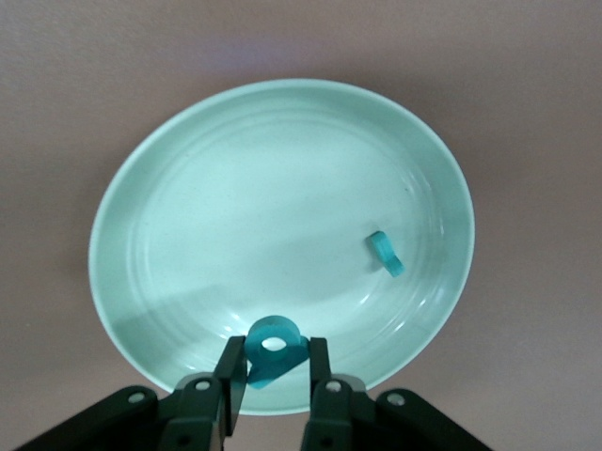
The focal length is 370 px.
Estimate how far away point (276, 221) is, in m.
0.196
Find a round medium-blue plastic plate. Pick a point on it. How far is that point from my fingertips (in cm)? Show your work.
Where the fingertips would meet: pixel (279, 359), depth ≈ 16.4 cm
Round medium-blue plastic plate: pixel (237, 220), depth ≈ 19.2 cm
Forward = object depth - fingertip depth = 19.2 - 16.4 = 2.8 cm
Right of the fingertips ≈ -2.4 cm
Down from the fingertips ≈ -6.3 cm
Straight-line distance = sqrt(forward^2 + right^2 + down^2) = sqrt(2.8^2 + (-2.4)^2 + (-6.3)^2) = 7.3 cm
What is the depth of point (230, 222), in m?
0.192
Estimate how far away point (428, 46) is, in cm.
17.7
